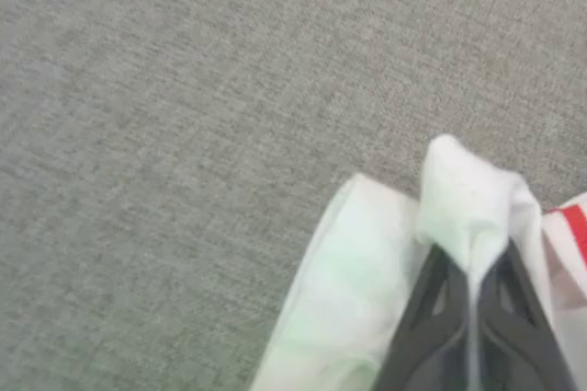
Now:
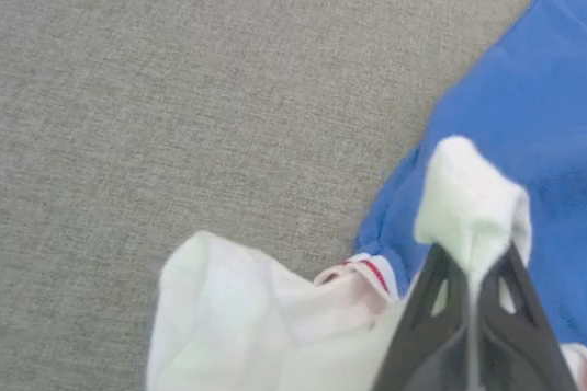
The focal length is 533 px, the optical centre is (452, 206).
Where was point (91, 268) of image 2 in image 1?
[281, 128]
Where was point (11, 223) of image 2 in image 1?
[188, 52]
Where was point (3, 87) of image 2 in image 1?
out of view
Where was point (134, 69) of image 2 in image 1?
out of view
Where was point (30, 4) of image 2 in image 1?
out of view
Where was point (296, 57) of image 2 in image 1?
out of view
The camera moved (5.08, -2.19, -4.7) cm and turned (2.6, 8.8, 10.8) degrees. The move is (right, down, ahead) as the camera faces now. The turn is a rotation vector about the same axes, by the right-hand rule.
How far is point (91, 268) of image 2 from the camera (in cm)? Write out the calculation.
In image 1: (281, 128)
Lens distortion: small
Corrected for the turn = (281, 128) rotated by (-2.6, -8.8, -10.8) degrees = (176, 192)
Disparity in x = 176 - 91 = 85 px
Pixels from centre = 176 - 452 = -276 px
Depth = (focal length * move right - pixels from centre * move ahead) / disparity = (533 * 5.08 - (-276) * (-4.7)) / 85 = (2707.64 - 1297.2) / 85 = 1410.44 / 85 = 16.6 cm
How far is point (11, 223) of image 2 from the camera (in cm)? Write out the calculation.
In image 1: (188, 52)
Lens distortion: too large to triangulate
Depth: about 15.7 cm
